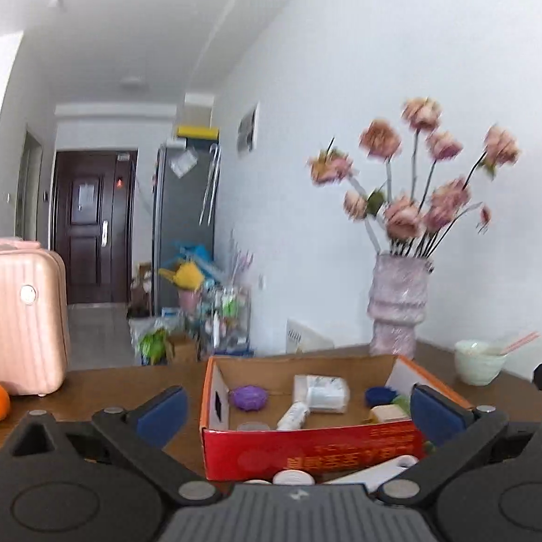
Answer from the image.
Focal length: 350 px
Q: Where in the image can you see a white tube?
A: x=293, y=415
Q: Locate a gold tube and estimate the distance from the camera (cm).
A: No gold tube visible
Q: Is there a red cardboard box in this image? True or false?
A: True
